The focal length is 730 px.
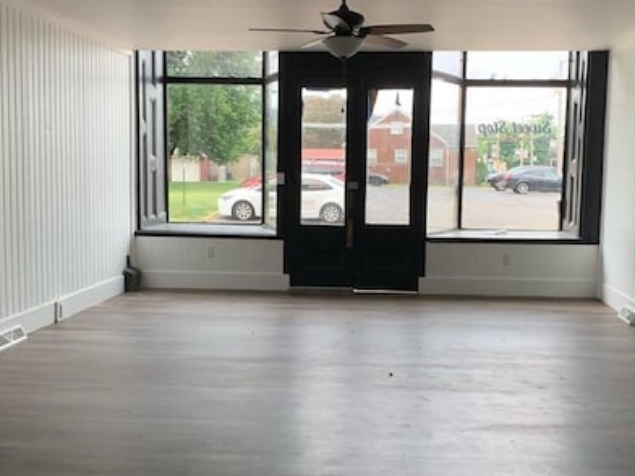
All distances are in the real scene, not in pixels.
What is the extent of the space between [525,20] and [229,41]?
293 centimetres

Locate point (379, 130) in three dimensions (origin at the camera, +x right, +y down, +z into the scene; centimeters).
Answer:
(70, -120, 817)

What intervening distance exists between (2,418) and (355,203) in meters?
4.86

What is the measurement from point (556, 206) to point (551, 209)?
0.07 meters

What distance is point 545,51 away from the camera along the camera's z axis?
25.2 ft

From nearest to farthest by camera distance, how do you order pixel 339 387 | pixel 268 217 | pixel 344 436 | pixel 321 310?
pixel 344 436 → pixel 339 387 → pixel 321 310 → pixel 268 217

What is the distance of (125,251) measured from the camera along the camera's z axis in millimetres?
8266

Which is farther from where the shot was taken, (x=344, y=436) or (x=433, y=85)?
(x=433, y=85)

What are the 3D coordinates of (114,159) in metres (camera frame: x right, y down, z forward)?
(-2.16, -0.83, 7.89)

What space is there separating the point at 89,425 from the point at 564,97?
20.9 feet

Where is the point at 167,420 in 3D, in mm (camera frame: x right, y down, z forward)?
(-822, 1003, 4055)

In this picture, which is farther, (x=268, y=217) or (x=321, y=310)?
(x=268, y=217)

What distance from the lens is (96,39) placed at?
7262 mm

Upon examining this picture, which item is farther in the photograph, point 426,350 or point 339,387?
point 426,350

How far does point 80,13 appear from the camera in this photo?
6.25 meters

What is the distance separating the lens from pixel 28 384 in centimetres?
472

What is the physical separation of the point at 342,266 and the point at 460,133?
6.63 feet

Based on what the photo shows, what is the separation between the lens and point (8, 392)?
15.0ft

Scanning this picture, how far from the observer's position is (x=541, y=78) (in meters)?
8.20

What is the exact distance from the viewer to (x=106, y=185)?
769 cm

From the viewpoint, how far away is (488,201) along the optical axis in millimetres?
8335

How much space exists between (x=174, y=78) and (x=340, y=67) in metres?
2.01

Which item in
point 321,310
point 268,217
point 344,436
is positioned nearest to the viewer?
point 344,436
